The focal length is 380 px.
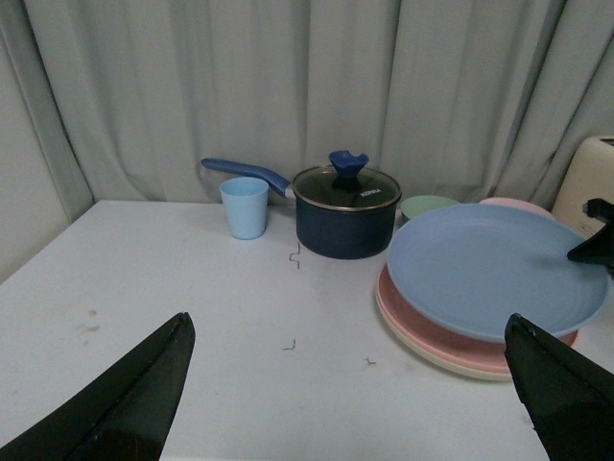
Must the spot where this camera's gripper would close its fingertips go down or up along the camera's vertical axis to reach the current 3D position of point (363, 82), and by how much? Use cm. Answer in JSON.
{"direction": "up", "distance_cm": 25.5}

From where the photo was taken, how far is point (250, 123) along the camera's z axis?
24.45 inches

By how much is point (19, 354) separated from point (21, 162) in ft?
0.97

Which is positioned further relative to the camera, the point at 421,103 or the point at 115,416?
the point at 421,103

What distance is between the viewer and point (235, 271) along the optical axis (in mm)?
553

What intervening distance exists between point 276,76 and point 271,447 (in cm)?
49.5

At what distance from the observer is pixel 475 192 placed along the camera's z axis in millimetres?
696

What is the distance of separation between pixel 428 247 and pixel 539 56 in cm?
35.3

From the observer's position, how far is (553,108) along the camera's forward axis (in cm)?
59.2

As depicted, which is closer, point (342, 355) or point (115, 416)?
point (115, 416)

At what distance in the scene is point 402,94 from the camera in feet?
1.90

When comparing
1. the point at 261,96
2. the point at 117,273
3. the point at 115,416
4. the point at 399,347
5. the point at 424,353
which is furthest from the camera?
the point at 261,96

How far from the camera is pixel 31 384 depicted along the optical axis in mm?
386

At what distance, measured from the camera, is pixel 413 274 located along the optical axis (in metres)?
0.46

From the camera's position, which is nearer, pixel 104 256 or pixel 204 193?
pixel 104 256

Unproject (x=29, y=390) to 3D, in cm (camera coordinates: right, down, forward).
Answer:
(-27.9, 15.5, 38.1)

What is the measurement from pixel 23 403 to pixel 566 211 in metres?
0.79

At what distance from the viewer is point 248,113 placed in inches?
24.05

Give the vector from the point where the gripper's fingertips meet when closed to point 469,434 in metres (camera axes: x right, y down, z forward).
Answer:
(0.140, 0.160, 0.245)

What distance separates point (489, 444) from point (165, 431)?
350 millimetres

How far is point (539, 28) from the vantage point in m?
0.53

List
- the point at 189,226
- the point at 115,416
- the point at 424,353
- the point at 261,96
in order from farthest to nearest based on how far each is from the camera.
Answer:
the point at 189,226, the point at 261,96, the point at 424,353, the point at 115,416

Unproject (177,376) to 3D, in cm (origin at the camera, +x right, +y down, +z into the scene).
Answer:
(-3.1, 3.3, 9.0)

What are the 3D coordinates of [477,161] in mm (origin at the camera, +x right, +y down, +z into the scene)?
(295, -129, 662)

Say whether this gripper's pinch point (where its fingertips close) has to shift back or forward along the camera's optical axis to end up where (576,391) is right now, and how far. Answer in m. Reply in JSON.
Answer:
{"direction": "back", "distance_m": 0.025}

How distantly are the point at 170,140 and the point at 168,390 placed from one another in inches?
24.38

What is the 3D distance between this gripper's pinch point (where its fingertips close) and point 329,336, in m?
0.36
